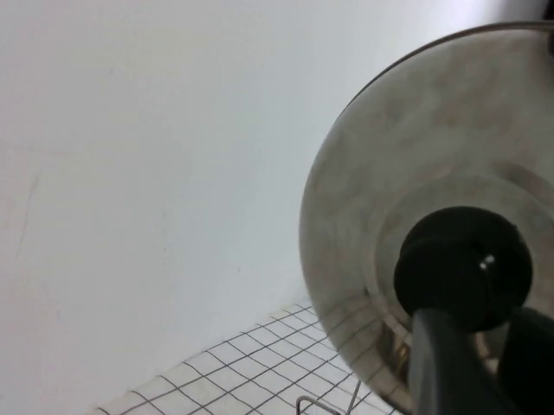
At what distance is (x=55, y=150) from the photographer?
1.248 feet

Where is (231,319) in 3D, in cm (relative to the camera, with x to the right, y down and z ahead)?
(-5.6, 13.8, 68.8)

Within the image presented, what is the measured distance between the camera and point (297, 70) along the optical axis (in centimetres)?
60.8

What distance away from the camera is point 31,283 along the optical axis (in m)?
0.406

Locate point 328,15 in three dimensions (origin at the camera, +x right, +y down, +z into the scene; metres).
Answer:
(0.064, -0.236, 0.621)

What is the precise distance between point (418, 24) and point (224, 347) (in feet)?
1.962

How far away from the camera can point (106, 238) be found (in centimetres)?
45.5

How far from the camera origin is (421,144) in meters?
0.148

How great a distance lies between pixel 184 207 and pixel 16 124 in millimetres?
203

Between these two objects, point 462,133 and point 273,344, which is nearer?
point 462,133

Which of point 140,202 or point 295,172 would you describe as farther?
point 295,172

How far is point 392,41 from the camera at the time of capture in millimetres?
800

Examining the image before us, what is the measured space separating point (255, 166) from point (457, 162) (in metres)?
0.471

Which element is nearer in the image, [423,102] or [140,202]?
[423,102]

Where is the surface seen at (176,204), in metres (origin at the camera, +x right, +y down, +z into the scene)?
(-0.096, -0.010, 0.513)

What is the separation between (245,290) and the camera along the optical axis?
69.1 centimetres

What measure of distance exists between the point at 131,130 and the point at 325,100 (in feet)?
1.080

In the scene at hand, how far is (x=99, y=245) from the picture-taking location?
1.479 ft

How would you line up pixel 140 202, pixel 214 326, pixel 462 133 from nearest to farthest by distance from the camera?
pixel 462 133 < pixel 140 202 < pixel 214 326

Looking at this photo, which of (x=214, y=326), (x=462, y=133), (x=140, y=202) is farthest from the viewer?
(x=214, y=326)

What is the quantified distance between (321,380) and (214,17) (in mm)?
459

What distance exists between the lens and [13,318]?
405 millimetres

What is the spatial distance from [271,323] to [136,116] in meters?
0.453
